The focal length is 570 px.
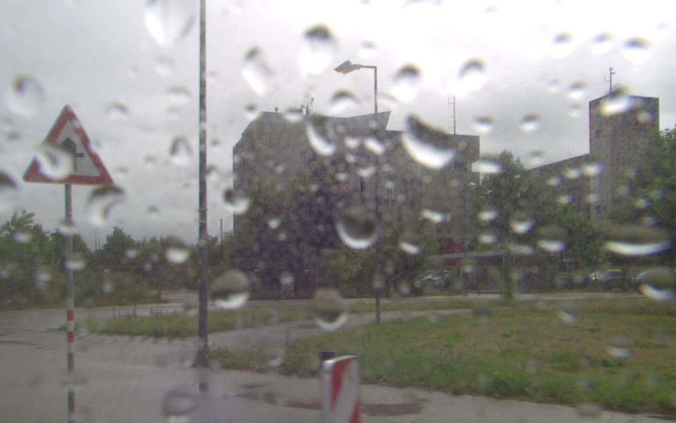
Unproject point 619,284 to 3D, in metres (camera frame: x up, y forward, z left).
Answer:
(-5.59, 46.30, -21.57)

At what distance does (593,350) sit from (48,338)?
1200cm

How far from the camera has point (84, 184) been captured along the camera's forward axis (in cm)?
530

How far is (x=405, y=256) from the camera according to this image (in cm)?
3962

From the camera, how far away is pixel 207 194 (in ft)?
29.7

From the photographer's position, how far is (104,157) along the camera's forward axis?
5.55m

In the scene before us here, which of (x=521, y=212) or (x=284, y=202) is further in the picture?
(x=284, y=202)

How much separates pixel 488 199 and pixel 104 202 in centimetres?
2524

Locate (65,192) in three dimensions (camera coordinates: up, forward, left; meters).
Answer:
(0.19, 5.41, 2.70)

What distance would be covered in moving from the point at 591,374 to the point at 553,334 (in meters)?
5.51

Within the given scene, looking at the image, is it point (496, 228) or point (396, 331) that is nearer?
point (396, 331)

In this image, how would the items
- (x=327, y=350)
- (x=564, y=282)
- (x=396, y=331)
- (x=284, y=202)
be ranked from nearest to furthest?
(x=327, y=350)
(x=396, y=331)
(x=284, y=202)
(x=564, y=282)

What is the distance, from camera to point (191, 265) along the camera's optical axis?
219 feet

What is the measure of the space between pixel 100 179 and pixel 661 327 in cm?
1460

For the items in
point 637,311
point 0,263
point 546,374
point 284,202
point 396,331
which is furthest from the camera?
point 284,202

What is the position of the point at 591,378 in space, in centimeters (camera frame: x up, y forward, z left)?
(-205, 743, -319)

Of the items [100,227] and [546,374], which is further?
[546,374]

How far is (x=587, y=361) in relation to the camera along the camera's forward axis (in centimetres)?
915

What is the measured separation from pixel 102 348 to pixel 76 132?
6.68m

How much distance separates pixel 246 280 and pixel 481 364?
31.2m

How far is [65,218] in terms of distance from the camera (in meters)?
5.44

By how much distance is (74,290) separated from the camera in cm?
2873

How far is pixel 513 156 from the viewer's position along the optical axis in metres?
30.2
